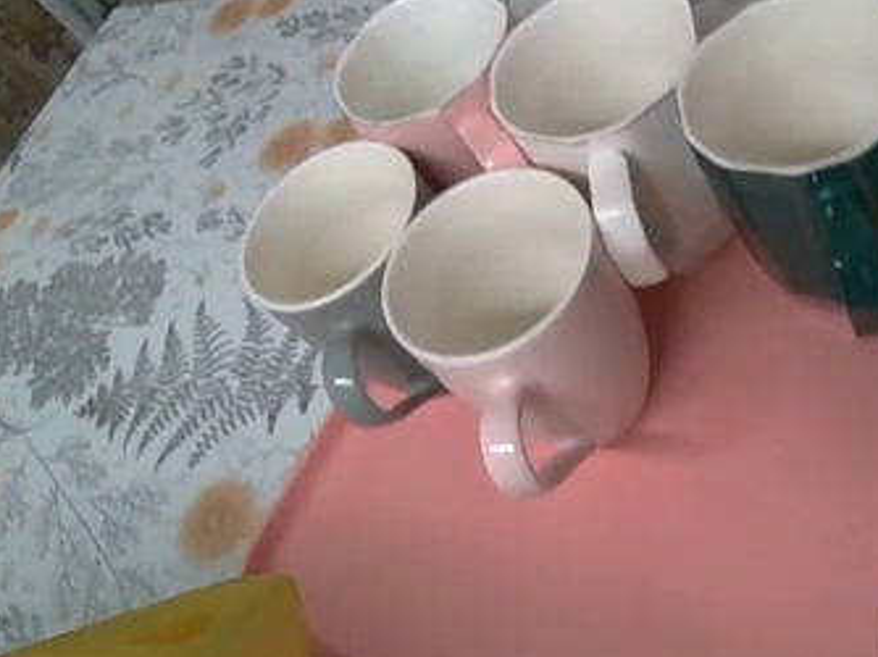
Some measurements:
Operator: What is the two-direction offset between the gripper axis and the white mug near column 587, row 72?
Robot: Right 0.2 cm, then down 4.6 cm.
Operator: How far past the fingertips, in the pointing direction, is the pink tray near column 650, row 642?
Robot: 19.6 cm.
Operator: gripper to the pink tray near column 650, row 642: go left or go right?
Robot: Right.
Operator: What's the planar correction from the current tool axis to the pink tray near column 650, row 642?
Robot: Right 2.3 cm, then down 21.4 cm.
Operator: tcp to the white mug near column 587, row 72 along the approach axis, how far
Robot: 33.1 cm.
